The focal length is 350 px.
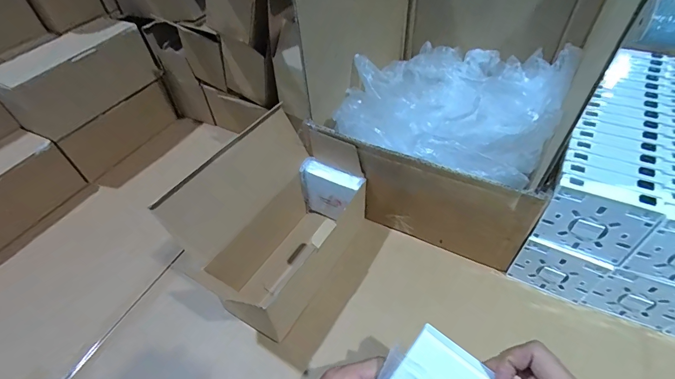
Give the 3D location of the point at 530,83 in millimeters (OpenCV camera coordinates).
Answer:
(290, -160, 528)

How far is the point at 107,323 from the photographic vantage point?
0.445 metres

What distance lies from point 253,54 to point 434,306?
0.448 meters

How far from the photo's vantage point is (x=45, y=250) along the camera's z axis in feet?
1.702

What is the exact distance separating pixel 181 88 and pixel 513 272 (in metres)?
0.670

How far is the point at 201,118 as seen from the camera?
0.719 metres

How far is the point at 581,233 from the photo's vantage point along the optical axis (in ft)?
1.231

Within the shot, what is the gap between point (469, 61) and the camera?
22.21 inches

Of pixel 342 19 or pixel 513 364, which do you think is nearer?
pixel 513 364

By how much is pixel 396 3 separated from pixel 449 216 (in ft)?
1.135

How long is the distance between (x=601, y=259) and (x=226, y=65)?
0.596 m

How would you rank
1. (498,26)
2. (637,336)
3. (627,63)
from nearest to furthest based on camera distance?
(637,336)
(627,63)
(498,26)

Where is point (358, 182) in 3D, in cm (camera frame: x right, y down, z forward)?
(2.8, -1.0, 46.8)

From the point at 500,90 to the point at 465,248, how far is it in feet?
0.795

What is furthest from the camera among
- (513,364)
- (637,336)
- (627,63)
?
(627,63)

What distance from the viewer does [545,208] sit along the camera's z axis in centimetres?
37.5

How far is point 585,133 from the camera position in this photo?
397 millimetres

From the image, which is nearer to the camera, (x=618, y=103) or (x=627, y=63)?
(x=618, y=103)

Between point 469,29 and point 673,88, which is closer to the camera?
point 673,88

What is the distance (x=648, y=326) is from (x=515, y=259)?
0.166 metres

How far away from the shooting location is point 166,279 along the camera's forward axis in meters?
0.490

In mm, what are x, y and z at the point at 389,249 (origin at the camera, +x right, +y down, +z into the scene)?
(74, 86, 499)

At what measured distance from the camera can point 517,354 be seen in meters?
0.274
